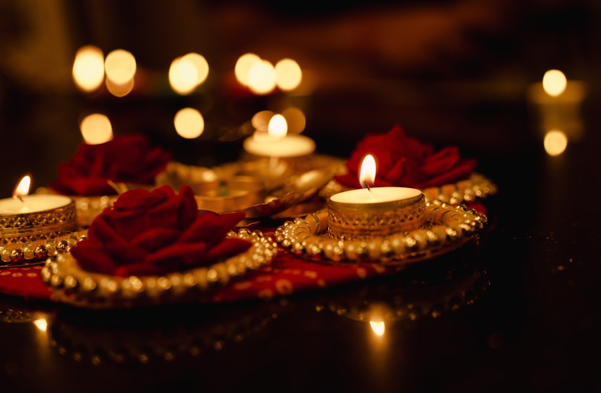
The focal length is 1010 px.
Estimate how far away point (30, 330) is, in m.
0.40
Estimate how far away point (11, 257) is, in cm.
45.4
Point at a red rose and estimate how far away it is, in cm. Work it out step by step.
Position in the image: (157, 234)
Opposite edges: (73, 248), (244, 216)
Span in the image = √((244 − 73)² + (248 − 216)²) = 174 px
Physical span ≈ 7.0 cm
Depth = focal length × physical span ÷ span in the image = 1010 × 7.0 ÷ 174 = 40.6 cm
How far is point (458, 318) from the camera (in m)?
0.38
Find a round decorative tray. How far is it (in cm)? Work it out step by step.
Position in the image: (151, 286)
Opposite edges: (53, 291), (270, 260)
Span in the image = √((270 − 53)² + (291 − 260)²) = 219 px
Physical span ≈ 8.5 cm
Depth = focal length × physical span ÷ span in the image = 1010 × 8.5 ÷ 219 = 39.2 cm
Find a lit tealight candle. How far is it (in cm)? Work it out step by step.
Position in the image: (374, 209)
Opposite edges: (329, 212), (424, 203)
Span in the image = √((424 − 329)² + (212 − 203)²) = 95 px
Physical span ≈ 4.1 cm
Depth = focal length × physical span ÷ span in the image = 1010 × 4.1 ÷ 95 = 43.6 cm
